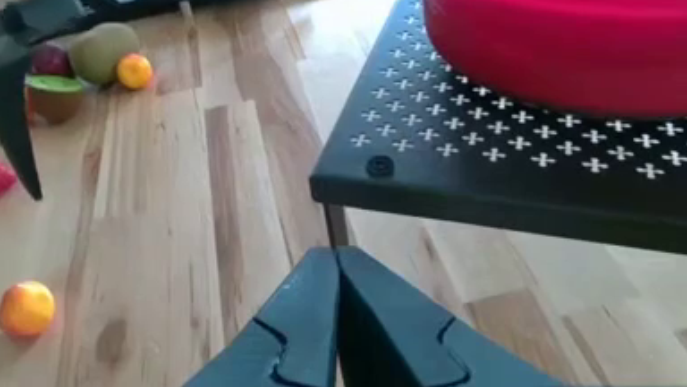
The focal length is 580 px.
I need the depth offset of the spot at (550, 278) relative to the spot at (396, 54), please.
=> 6.8 centimetres
Camera distance of the spot at (106, 124)?
=> 49.1 centimetres
Estimate the distance between the camera and the spot at (149, 321).
=> 33.3 centimetres
How far away does the spot at (74, 282) sit from the point where this was shot?
=> 36.0 centimetres
Can you tell if the spot at (6, 215) is more than 20 centimetres away from the camera? Return a boolean.
=> true
